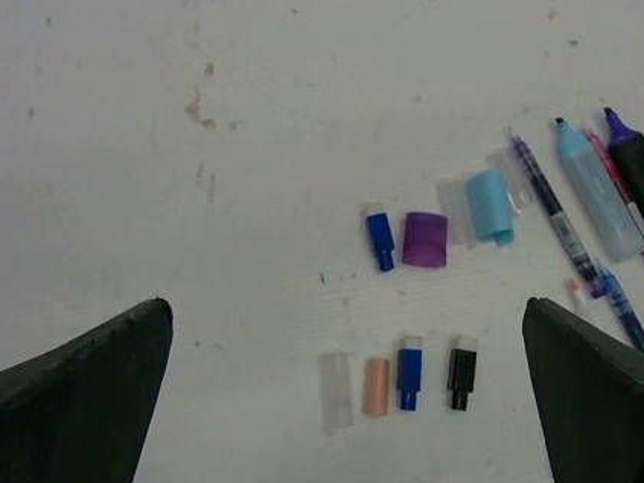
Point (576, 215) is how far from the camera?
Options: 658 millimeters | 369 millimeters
369 millimeters
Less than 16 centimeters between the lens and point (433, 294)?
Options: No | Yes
No
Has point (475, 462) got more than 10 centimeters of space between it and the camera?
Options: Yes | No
Yes
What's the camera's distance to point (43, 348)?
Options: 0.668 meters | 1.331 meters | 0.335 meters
0.335 meters
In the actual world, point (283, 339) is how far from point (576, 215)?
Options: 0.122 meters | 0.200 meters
0.200 meters
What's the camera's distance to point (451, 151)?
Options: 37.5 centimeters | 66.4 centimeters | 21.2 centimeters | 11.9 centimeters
37.5 centimeters
